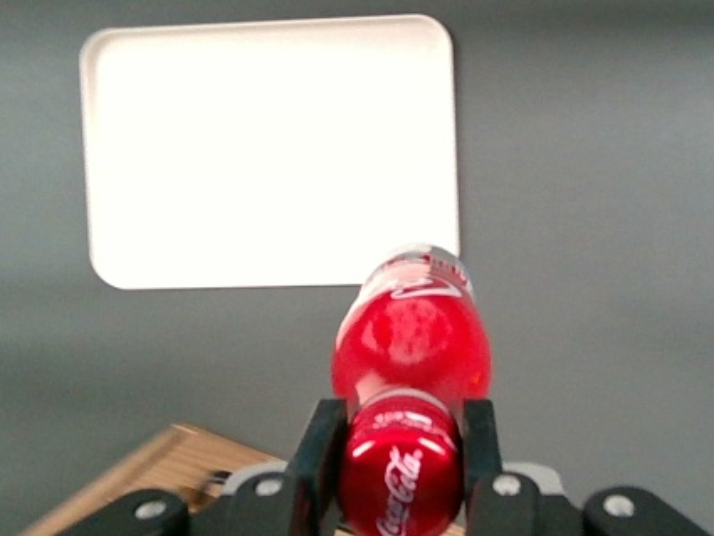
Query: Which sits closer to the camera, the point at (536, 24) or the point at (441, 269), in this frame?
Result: the point at (441, 269)
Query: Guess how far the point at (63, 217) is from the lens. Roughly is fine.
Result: roughly 0.71 metres
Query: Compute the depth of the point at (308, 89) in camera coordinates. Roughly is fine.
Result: roughly 0.65 metres
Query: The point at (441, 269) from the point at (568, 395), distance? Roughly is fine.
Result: roughly 0.48 metres
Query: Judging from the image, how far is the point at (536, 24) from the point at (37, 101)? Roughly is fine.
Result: roughly 0.52 metres
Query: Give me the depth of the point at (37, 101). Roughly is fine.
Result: roughly 0.70 metres
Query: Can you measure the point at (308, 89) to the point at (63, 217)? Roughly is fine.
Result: roughly 0.29 metres
